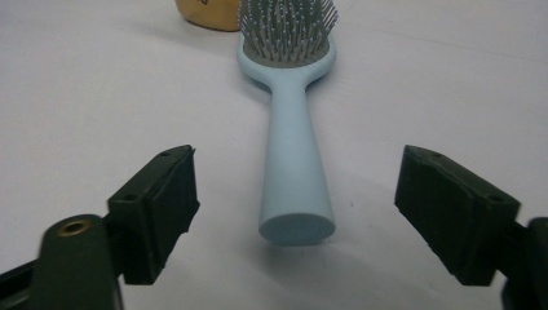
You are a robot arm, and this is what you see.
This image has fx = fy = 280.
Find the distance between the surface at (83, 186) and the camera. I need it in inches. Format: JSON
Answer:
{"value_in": 6.0}
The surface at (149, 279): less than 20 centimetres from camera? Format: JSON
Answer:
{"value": true}
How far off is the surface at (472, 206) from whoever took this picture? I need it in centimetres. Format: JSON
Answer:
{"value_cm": 6.6}
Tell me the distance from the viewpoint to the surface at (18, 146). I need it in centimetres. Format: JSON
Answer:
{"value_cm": 17.5}
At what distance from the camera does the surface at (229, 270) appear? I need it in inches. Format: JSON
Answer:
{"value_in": 4.7}
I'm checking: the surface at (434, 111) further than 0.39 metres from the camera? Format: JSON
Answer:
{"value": false}
